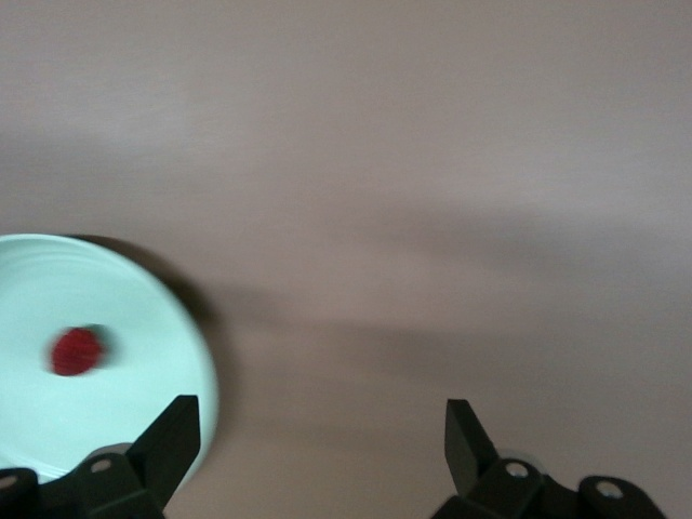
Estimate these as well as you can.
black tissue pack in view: nope
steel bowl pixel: steel bowl not found
